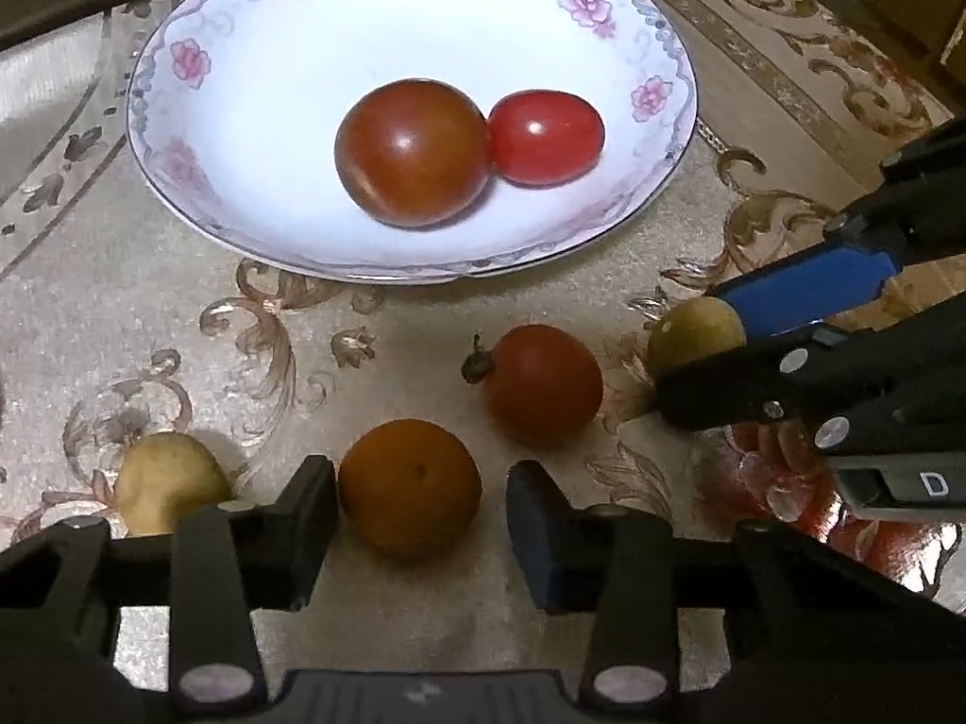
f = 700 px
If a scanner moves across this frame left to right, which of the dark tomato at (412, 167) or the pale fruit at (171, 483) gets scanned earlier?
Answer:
The pale fruit.
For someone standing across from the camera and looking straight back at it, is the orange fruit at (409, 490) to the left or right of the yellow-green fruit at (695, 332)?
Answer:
Right.
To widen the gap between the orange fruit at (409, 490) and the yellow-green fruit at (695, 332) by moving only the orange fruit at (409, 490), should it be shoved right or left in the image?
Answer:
Left.
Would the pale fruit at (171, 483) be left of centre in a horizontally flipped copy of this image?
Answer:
No.
